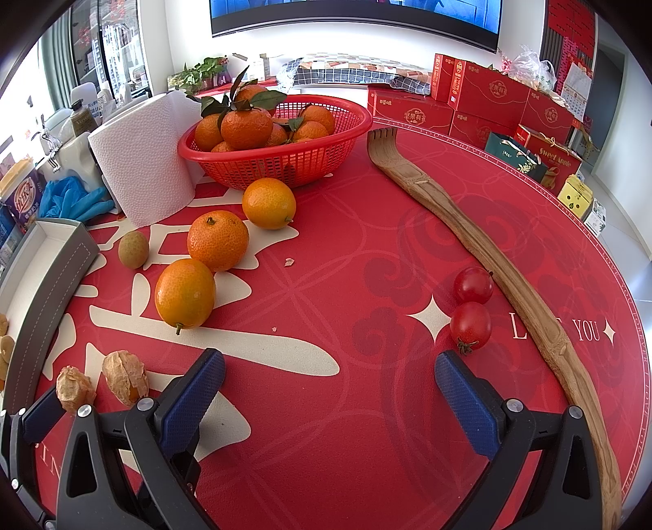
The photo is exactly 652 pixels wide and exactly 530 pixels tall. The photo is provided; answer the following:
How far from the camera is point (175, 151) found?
0.515 ft

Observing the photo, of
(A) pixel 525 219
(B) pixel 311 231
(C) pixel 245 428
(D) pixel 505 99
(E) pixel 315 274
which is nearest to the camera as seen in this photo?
(C) pixel 245 428

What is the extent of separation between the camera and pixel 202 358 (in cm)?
9.5

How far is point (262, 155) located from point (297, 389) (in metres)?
0.13

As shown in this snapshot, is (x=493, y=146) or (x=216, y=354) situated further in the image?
(x=493, y=146)

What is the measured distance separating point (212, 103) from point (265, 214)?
13.2 centimetres

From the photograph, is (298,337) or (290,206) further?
(290,206)

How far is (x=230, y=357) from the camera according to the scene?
11.5cm

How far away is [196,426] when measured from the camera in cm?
7.5

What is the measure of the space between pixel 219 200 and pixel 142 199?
68 mm

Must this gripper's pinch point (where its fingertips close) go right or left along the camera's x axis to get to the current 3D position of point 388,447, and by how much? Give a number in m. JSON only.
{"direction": "right", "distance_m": 0.025}

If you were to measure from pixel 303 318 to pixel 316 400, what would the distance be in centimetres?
4.3

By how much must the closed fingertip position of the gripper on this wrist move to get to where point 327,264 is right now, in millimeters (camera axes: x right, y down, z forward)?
(-2, -45, 20)

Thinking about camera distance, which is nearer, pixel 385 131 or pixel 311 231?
pixel 311 231

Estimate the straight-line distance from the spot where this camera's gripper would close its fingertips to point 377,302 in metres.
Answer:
0.04

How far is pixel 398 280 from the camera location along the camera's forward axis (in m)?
0.14

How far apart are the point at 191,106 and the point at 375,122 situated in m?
0.24

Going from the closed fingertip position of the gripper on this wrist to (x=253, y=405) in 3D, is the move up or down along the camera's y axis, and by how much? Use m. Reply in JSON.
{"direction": "down", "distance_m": 0.022}

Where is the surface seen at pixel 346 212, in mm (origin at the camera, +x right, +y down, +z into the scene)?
(13, -48, 179)

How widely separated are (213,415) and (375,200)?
18.0 centimetres

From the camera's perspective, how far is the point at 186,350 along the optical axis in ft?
0.38

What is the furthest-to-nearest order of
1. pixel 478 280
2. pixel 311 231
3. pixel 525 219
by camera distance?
pixel 525 219 > pixel 311 231 > pixel 478 280

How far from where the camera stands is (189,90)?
1.21 metres

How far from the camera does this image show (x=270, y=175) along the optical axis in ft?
0.54

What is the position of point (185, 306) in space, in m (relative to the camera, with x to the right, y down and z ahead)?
(-0.068, 0.013, 0.105)

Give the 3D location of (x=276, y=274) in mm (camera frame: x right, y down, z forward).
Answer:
(-31, -3, 146)

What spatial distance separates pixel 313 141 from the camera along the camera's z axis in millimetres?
144
